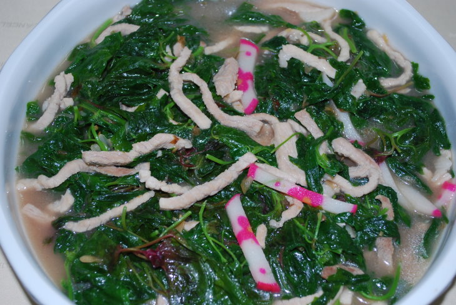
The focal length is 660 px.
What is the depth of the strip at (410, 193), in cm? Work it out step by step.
Edges: (379, 164), (440, 217)
Actual size ≈ 4.5 cm
Size in the image = √((440 - 379)² + (217 - 164)²) = 81 px
Depth = focal length · actual size / size in the image = 660 · 4.5 / 81 = 36.7 cm
